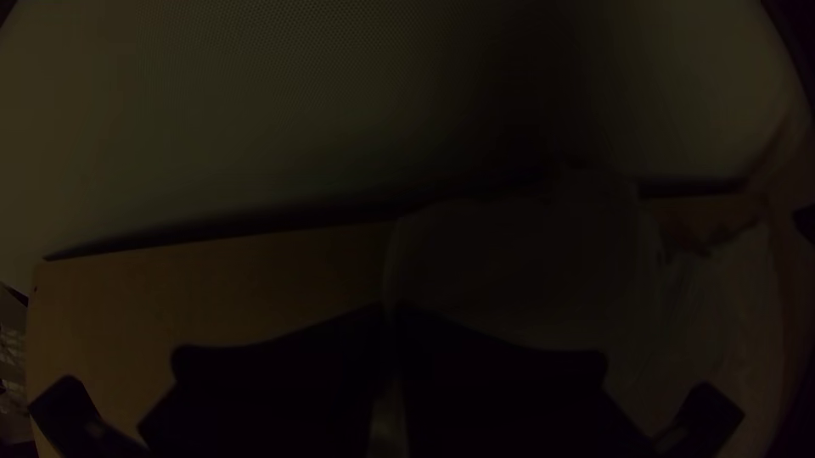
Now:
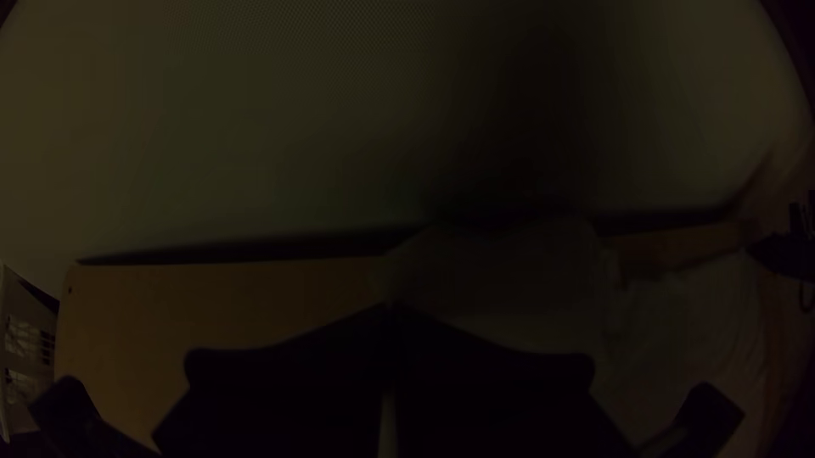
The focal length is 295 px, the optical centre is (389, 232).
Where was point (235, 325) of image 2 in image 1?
[176, 315]
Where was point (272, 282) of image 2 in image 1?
[216, 261]
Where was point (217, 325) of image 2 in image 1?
[159, 315]
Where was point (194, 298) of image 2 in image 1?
[138, 284]
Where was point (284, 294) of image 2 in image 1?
[229, 275]
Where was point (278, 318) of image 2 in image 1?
[221, 305]
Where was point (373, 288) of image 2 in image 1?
[336, 264]
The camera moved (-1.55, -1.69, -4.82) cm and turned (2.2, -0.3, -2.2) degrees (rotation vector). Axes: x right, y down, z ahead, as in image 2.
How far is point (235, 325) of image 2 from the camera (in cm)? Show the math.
Match in image 1: (176, 315)
Lens distortion: too large to triangulate
Estimated depth ≈ 17.7 cm
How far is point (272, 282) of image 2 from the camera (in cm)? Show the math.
Match in image 1: (216, 261)
Lens distortion: too large to triangulate
Estimated depth ≈ 19.3 cm
